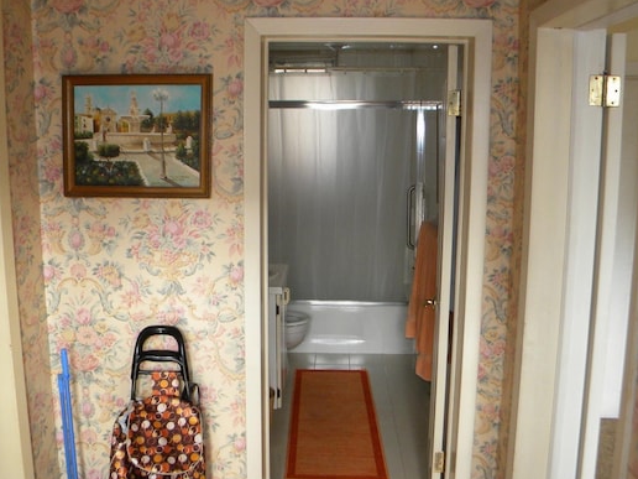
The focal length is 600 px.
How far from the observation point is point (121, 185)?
214 cm

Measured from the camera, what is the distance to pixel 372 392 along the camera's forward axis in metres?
3.97

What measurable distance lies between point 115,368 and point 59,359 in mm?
214

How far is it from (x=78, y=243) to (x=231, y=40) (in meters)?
0.93

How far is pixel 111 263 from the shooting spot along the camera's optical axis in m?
2.22

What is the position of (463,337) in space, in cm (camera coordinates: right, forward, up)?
(54, 224, -36)

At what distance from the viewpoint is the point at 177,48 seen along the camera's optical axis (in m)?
2.10

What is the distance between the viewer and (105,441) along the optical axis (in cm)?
233

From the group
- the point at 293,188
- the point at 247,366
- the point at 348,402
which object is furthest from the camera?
the point at 293,188

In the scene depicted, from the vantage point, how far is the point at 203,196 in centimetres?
214

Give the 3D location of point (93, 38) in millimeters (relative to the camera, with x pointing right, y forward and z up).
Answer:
(-799, 2106, 709)

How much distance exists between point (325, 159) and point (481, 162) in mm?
2498

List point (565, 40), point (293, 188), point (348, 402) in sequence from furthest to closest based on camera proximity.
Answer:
point (293, 188) > point (348, 402) > point (565, 40)

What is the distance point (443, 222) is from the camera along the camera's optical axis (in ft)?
7.57

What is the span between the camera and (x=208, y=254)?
2204mm

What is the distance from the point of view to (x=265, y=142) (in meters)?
2.19

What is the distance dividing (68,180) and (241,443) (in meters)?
1.20

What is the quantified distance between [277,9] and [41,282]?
4.32ft

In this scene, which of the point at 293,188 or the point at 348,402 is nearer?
the point at 348,402

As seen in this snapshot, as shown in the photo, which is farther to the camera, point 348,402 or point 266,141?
point 348,402

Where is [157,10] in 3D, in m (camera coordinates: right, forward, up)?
(-0.56, 2.09, 0.80)

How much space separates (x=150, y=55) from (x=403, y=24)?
89cm
